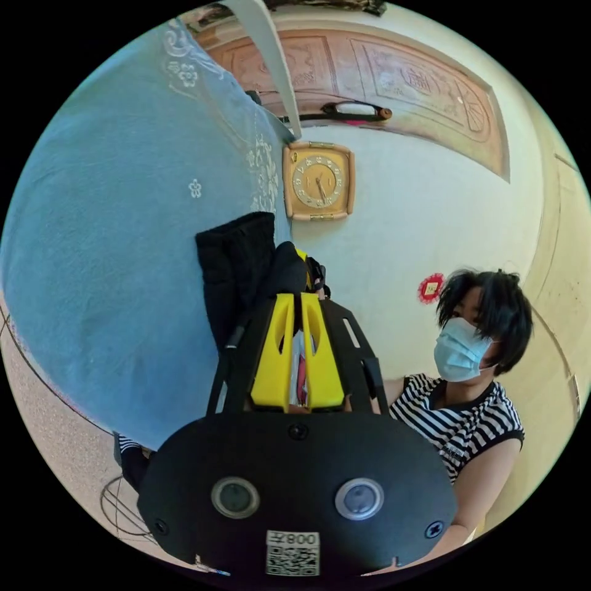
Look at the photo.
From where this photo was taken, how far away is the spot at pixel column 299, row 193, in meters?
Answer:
0.676 m
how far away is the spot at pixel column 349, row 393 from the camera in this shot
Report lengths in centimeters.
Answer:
6.4 cm
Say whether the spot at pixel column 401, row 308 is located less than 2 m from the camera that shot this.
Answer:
Yes
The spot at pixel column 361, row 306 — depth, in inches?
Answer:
43.8 in
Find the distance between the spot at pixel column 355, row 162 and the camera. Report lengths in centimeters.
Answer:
64.3 cm
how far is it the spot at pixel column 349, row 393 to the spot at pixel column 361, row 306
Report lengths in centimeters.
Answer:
112.1 cm
